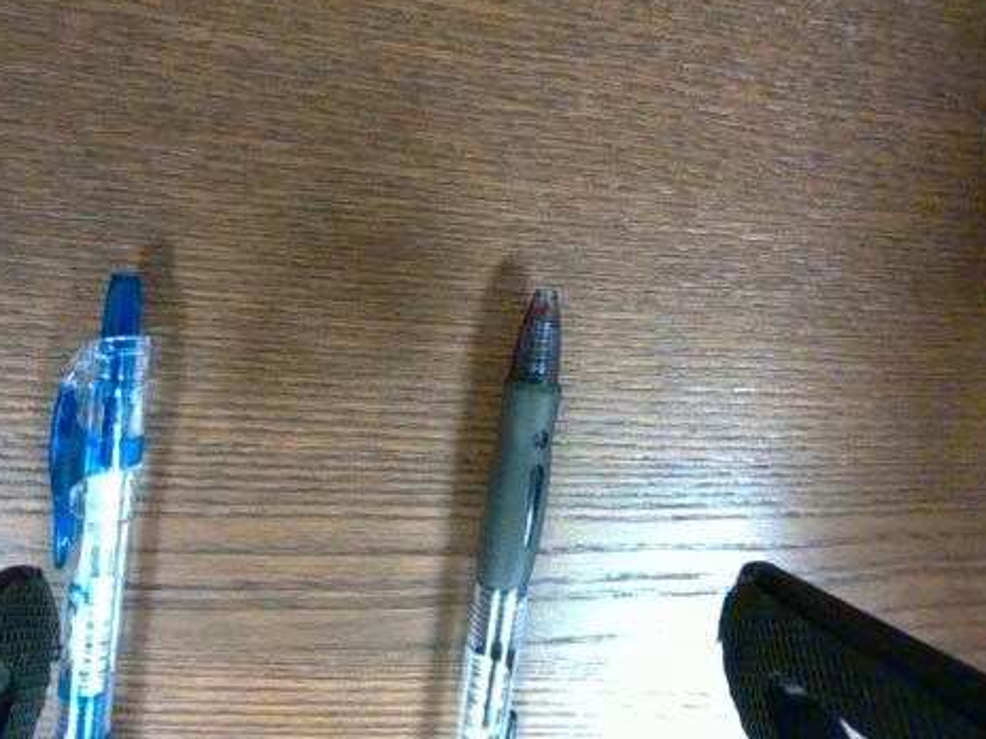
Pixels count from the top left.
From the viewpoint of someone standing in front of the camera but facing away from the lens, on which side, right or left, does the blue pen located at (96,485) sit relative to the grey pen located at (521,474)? left
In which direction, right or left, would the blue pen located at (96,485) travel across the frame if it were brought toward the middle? right
